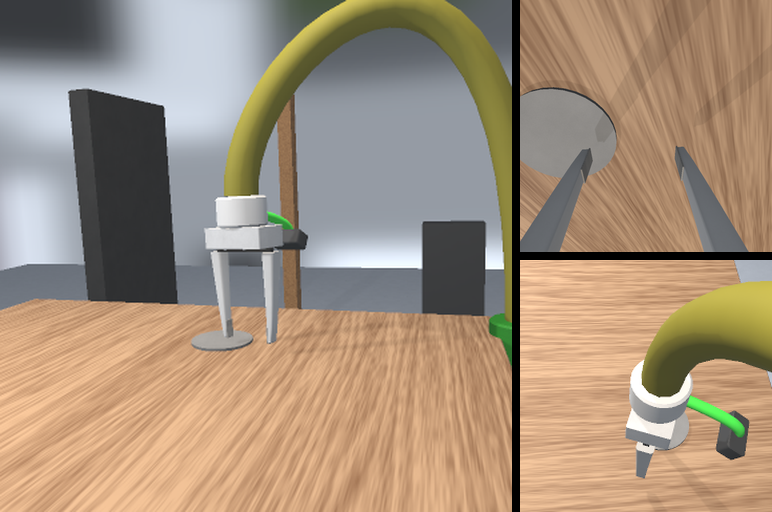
Q: Depth of the surface at (x=695, y=233) from the viewer?
A: 10.0 in
Q: Identify whichever of the surface at (x=625, y=84) and the surface at (x=630, y=185) lies farther from the camera.
A: the surface at (x=630, y=185)
Q: Find the distance between the coaster at pixel (x=558, y=130) and the surface at (x=695, y=233).
A: 9.2 in
Q: Guess how far the surface at (x=656, y=170) is from the lens.
A: 7.2 in
